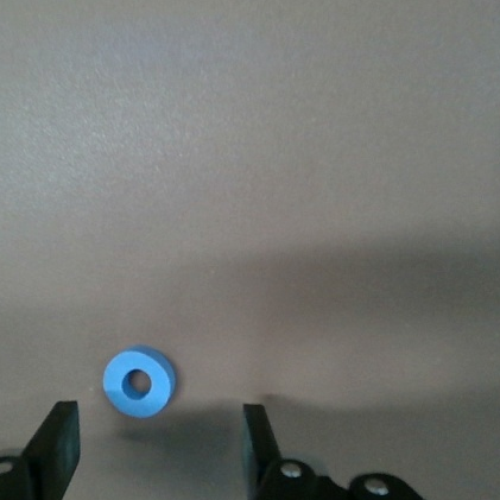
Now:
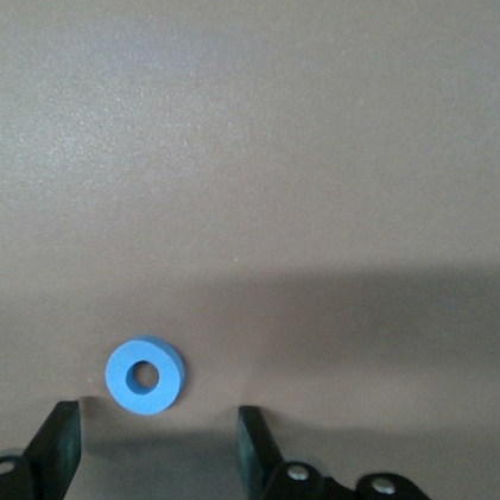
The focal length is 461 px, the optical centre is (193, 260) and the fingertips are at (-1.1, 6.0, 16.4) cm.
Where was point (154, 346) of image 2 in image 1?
[146, 355]
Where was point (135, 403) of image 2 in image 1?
[132, 407]
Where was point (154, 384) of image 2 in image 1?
[147, 389]
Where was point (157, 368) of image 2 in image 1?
[149, 376]
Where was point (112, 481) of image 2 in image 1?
[113, 477]
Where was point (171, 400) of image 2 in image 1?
[164, 403]
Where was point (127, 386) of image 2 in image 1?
[123, 392]
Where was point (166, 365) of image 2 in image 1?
[158, 372]
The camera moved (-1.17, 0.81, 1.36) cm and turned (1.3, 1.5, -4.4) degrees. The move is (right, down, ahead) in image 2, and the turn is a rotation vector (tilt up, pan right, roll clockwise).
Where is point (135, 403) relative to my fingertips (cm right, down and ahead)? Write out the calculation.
In image 1: (132, 407)
Lens distortion: small
With the camera's turn undone = (132, 407) rotated by (-1.3, -1.5, 4.4) degrees = (108, 414)
Parallax in x = 108 - 135 = -27 px
Pixels from centre = 108 - 193 = -85 px
Depth = (focal length * move right - pixels from centre * move ahead) / parallax = (461 * (-1.17) - (-85) * 1.36) / (-27) = (-539.37 - (-115.6)) / (-27) = -423.77 / (-27) = 15.7 cm
Right of the camera = (x - centre x) * depth / focal length = (135 - 193) * 15.7 / 461 = -2.0 cm
Down from the camera = (y - centre y) * depth / focal length = (403 - 260) * 15.7 / 461 = 4.9 cm
Offset = (right, down, depth) - fingertips = (-2.0, 4.9, 15.7) - (-1.1, 6.0, 16.4) = (-0.9, -1.1, -0.7) cm
Would the fingertips close on that exact spot? maybe
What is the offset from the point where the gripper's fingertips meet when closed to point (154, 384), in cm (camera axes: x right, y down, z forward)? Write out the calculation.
In image 1: (147, 389)
Lens distortion: small
With the camera's turn undone = (147, 389) rotated by (-1.3, -1.5, 4.4) degrees = (124, 396)
Parallax in x = 124 - 154 = -30 px
Pixels from centre = 124 - 193 = -69 px
Depth = (focal length * move right - pixels from centre * move ahead) / parallax = (461 * (-1.17) - (-69) * 1.36) / (-30) = (-539.37 - (-93.84)) / (-30) = -445.53 / (-30) = 14.9 cm
Right of the camera = (x - centre x) * depth / focal length = (154 - 193) * 14.9 / 461 = -1.3 cm
Down from the camera = (y - centre y) * depth / focal length = (384 - 260) * 14.9 / 461 = 4.0 cm
Offset = (right, down, depth) - fingertips = (-1.3, 4.0, 14.9) - (-1.1, 6.0, 16.4) = (-0.2, -2.0, -1.5) cm
Would the fingertips close on that exact spot? no
